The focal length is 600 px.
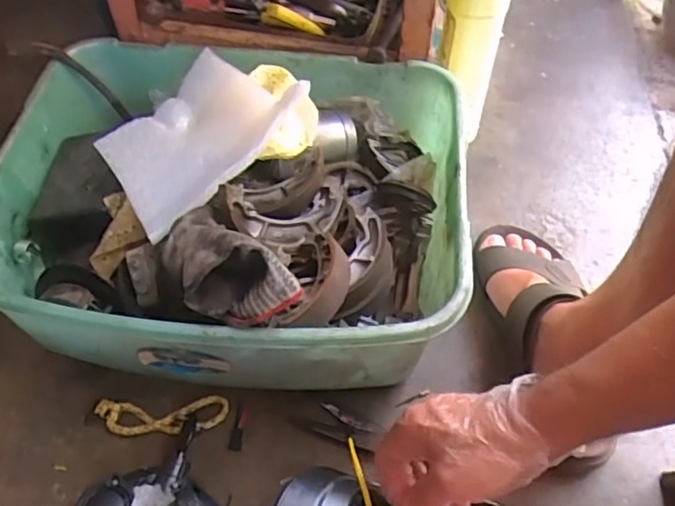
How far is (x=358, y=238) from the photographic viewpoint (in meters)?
0.53

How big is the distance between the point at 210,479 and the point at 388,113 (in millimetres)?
434

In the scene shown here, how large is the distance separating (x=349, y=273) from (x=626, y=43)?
0.79 m

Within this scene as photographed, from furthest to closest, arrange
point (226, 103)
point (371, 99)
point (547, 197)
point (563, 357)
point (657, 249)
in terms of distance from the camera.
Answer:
point (547, 197)
point (371, 99)
point (226, 103)
point (563, 357)
point (657, 249)

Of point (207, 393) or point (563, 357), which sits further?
point (207, 393)

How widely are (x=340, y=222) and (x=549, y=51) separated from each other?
1.958 ft

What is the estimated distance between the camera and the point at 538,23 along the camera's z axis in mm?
1016

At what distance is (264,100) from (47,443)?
1.254 ft

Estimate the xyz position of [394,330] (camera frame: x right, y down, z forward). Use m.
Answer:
(0.042, 0.058, 0.445)

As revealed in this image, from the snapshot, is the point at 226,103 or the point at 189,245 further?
the point at 226,103

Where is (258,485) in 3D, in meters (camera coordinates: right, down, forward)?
(-0.071, 0.211, 0.541)

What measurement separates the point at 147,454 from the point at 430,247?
337mm

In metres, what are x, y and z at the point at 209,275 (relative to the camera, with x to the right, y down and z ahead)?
(-0.097, 0.017, 0.452)

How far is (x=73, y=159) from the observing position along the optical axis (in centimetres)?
62.6

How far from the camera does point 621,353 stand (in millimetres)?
336

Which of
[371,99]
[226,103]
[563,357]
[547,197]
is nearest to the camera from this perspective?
[563,357]

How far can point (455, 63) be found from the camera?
715 millimetres

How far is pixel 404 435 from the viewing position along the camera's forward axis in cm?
40.9

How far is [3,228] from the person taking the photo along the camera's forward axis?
1.840ft

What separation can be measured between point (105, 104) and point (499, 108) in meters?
0.54

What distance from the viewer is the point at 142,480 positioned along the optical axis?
1.615 ft

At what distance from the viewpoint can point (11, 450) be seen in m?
0.56

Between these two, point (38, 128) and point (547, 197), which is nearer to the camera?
point (38, 128)
